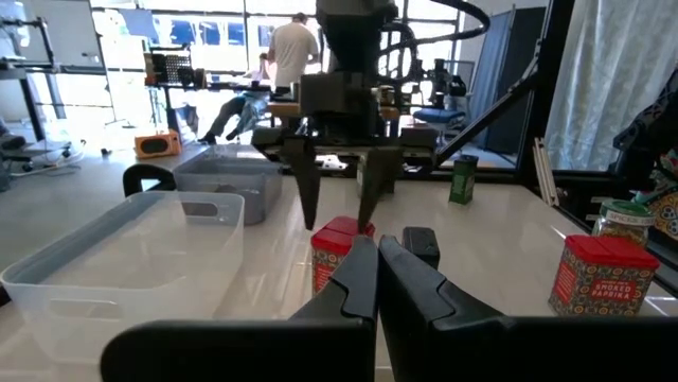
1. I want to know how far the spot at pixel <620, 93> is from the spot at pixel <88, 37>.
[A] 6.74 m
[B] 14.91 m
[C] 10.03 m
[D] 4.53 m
[D]
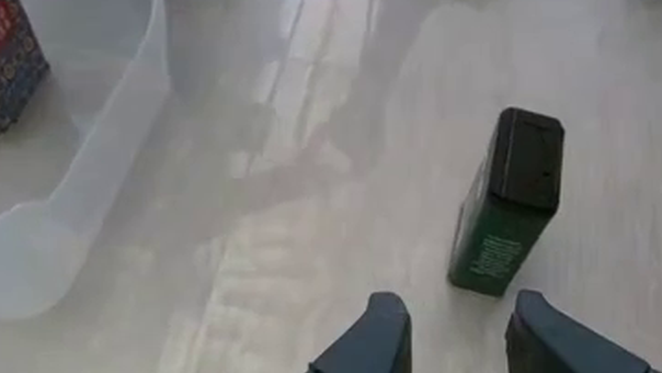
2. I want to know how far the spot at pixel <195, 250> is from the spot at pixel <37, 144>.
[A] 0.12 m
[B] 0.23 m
[A]
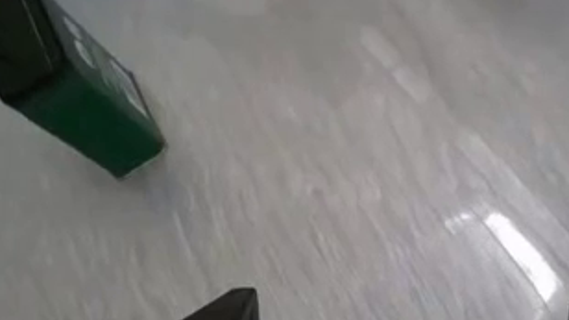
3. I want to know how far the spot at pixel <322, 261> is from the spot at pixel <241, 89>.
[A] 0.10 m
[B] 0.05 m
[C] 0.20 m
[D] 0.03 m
[A]
